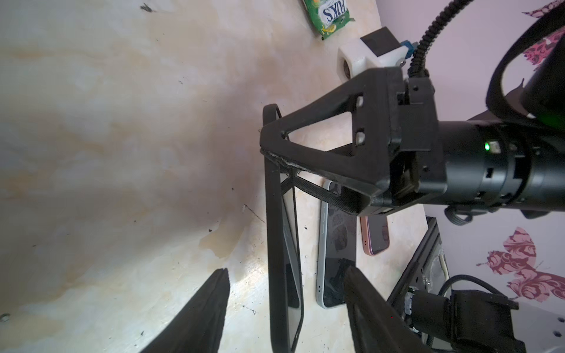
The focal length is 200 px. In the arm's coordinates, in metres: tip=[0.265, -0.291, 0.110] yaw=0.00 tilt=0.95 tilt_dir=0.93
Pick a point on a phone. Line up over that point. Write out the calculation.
Phone: pixel (338, 223)
Spot straight below the gripper: (208, 255)
Gap right in the picture ~ 0.173 m
Gap up in the picture ~ 0.022 m
Picture right, in the arm's axes = (cos(yaw), sin(yaw)) = (cos(0.00), sin(0.00)) = (1.000, 0.000)
Picture up, in the arm's axes = (-sin(yaw), cos(yaw)) = (0.000, 1.000)
Move = gap right * picture right + gap up * picture up = 0.173 * (1.000, 0.000) + 0.022 * (0.000, 1.000) = (0.173, 0.022) m
Goal = tip + move = (0.265, -0.291) + (0.173, 0.022) = (0.438, -0.269) m
Distance to move = sqrt(0.173**2 + 0.022**2) = 0.174 m
Lined up before the move (within 0.02 m)? 0.174 >= 0.02, so no
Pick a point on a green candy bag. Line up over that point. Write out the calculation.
Green candy bag: pixel (328, 12)
Spot straight below the gripper: (208, 255)
Gap right in the picture ~ 0.153 m
Gap up in the picture ~ 0.332 m
Picture right, in the arm's axes = (cos(yaw), sin(yaw)) = (cos(0.00), sin(0.00)) = (1.000, 0.000)
Picture up, in the arm's axes = (-sin(yaw), cos(yaw)) = (0.000, 1.000)
Move = gap right * picture right + gap up * picture up = 0.153 * (1.000, 0.000) + 0.332 * (0.000, 1.000) = (0.153, 0.332) m
Goal = tip + move = (0.265, -0.291) + (0.153, 0.332) = (0.418, 0.041) m
Distance to move = sqrt(0.153**2 + 0.332**2) = 0.366 m
Lined up before the move (within 0.02 m)? 0.366 >= 0.02, so no
